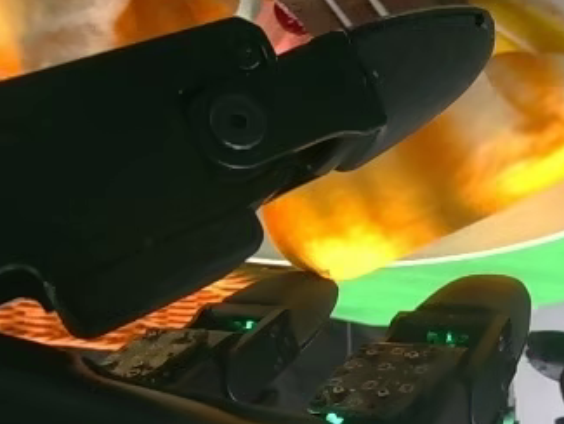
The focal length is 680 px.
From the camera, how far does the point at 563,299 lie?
24.71 inches

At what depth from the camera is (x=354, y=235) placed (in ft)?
0.516

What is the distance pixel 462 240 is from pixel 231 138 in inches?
6.95

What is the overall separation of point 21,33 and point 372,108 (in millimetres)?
75

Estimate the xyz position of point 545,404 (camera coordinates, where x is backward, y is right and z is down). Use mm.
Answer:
(-2489, 1035, 754)

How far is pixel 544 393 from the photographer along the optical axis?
98.54 inches

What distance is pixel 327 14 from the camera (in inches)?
6.63

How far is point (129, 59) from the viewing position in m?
0.080

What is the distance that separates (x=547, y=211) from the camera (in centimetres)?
21.6

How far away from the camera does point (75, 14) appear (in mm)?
138

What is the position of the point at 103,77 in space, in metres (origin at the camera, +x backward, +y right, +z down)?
(-0.079, -0.019, -0.014)

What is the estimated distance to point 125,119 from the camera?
7.9 cm

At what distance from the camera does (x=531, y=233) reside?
0.222 meters

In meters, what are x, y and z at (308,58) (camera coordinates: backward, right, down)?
(-0.088, 0.004, -0.019)
